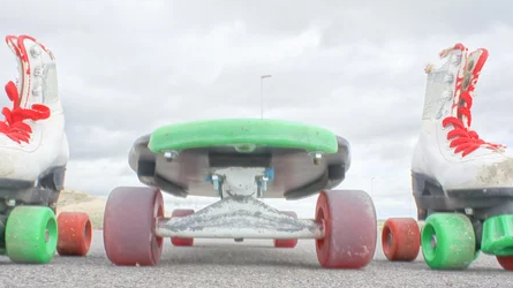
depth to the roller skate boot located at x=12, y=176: 19 inches
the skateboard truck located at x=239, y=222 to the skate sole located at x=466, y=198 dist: 9 inches
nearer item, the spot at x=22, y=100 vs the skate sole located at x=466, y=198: the skate sole located at x=466, y=198
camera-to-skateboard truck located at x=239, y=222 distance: 19 inches
